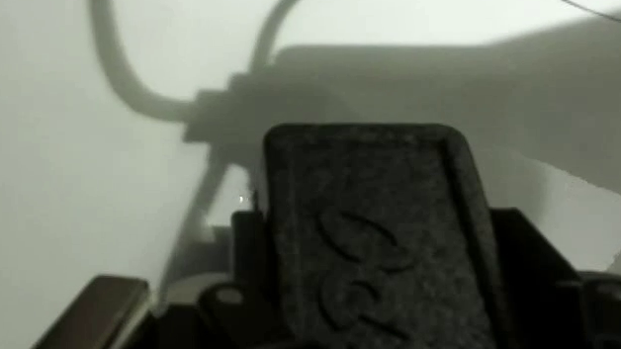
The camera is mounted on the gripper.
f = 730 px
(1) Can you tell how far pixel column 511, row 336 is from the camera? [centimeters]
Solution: ~13.9 cm.
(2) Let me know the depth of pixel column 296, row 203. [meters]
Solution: ~0.155 m.
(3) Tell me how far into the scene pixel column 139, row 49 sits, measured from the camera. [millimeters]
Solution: ~271 mm.
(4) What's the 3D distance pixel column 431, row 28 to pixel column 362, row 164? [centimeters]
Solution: ~14.0 cm.
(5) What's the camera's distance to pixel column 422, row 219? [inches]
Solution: ~6.2 in.
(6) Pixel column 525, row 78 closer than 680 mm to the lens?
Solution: Yes.
